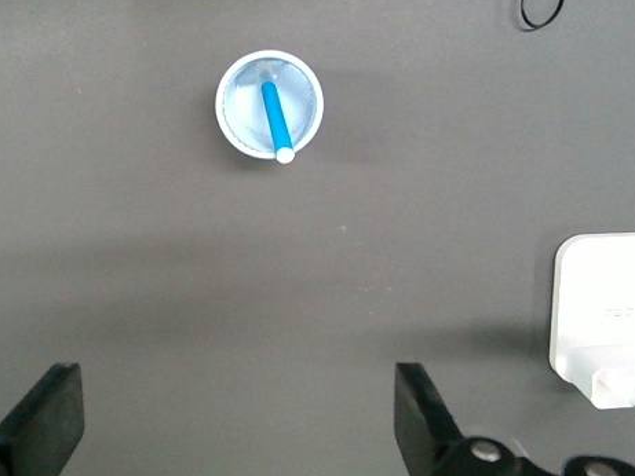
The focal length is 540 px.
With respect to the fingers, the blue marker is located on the right.
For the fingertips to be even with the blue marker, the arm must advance 28 cm.
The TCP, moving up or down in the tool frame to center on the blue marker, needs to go 6 cm up.
